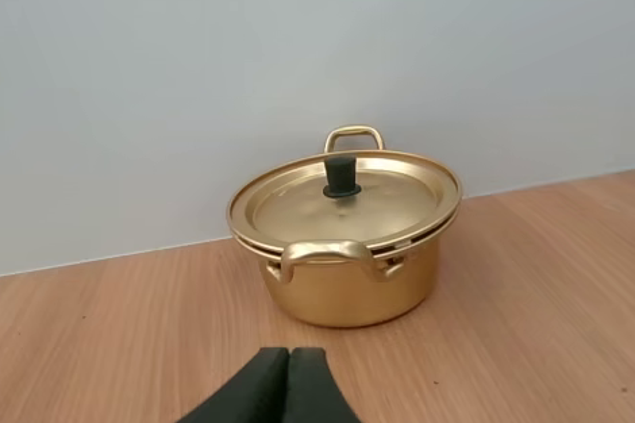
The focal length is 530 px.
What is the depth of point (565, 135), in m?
0.521
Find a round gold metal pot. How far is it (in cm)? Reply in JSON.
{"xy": [349, 258], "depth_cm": 31.7}
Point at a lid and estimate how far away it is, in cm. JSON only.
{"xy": [380, 197], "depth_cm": 37.6}
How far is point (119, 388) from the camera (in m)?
0.337
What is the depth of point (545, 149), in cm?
52.5
